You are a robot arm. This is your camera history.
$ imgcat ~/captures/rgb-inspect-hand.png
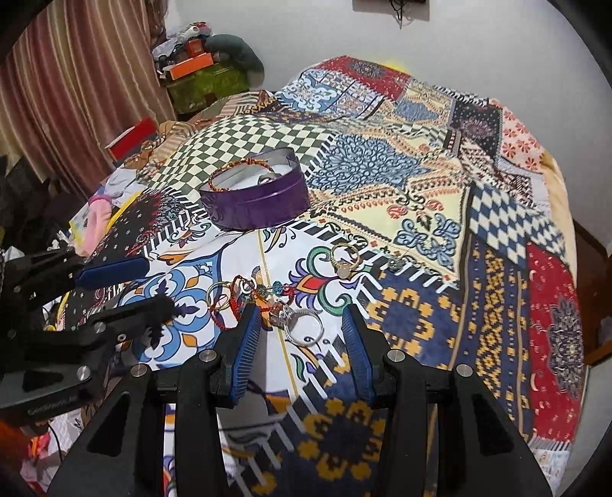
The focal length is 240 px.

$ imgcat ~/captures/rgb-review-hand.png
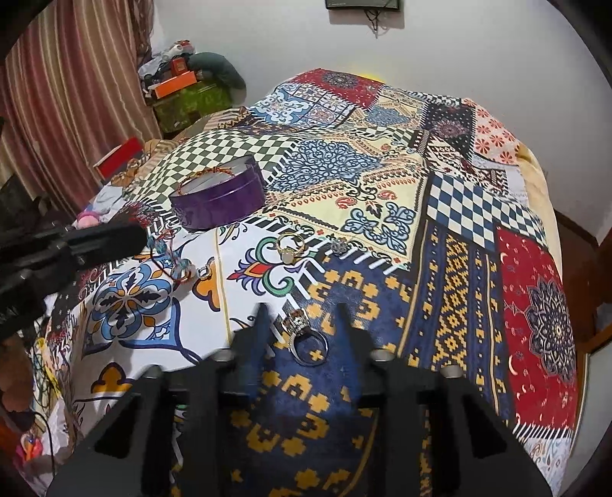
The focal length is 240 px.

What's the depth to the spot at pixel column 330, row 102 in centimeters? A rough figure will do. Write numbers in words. Fifty centimetres.
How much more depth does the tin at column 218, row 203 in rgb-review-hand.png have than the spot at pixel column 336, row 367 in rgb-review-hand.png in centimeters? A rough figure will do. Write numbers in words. Seven centimetres.
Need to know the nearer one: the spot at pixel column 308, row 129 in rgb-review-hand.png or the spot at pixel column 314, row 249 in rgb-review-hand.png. The spot at pixel column 314, row 249 in rgb-review-hand.png.
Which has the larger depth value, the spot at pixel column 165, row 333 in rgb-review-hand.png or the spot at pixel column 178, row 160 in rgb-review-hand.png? The spot at pixel column 178, row 160 in rgb-review-hand.png.
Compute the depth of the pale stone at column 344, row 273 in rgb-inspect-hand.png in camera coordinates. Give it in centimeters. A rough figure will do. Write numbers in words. Fourteen centimetres.
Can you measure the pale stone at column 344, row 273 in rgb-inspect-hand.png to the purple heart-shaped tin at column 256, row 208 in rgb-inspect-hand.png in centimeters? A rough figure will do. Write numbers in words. Eight centimetres.
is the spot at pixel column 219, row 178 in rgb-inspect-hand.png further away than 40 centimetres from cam No.
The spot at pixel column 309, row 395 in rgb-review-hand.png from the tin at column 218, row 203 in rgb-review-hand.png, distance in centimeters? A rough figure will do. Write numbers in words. Fifteen centimetres.
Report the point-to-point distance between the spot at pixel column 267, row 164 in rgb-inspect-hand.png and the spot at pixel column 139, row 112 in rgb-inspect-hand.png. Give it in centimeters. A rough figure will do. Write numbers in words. One hundred seventy-nine centimetres.
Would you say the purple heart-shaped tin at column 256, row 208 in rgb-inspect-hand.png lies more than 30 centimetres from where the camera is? No.
